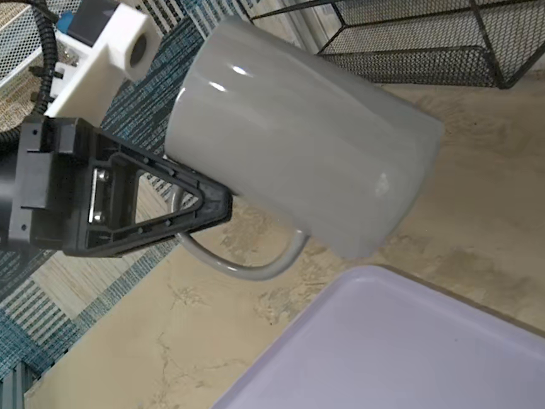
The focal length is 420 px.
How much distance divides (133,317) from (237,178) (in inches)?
17.54

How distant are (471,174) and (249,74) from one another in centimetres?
35.4

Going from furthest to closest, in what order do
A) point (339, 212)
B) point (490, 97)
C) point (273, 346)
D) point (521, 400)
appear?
point (490, 97) → point (273, 346) → point (521, 400) → point (339, 212)

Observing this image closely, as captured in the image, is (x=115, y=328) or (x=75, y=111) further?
(x=115, y=328)

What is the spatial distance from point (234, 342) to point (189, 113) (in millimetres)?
321

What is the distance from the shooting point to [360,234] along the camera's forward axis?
0.218 m

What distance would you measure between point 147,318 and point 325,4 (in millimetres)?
494

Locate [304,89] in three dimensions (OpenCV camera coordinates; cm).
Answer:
(1.2, -4.9, 20.8)

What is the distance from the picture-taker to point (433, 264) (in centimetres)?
43.6

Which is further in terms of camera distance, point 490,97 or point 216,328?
point 490,97

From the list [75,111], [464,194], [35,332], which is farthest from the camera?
[35,332]

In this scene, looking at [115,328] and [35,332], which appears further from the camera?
[35,332]

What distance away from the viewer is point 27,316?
2.097 feet

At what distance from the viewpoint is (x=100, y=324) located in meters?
0.613

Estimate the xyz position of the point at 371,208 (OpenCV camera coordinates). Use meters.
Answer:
(0.040, 0.002, 0.213)

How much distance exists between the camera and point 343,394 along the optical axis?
37.5cm

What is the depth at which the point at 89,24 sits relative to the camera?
23.0 cm

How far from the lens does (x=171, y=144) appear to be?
8.53 inches

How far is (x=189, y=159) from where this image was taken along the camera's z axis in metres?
0.220

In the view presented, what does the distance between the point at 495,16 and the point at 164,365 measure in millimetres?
507

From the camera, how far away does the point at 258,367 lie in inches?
16.59

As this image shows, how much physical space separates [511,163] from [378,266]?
0.158 meters

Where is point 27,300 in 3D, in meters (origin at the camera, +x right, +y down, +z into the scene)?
(-0.407, 0.153, 0.634)
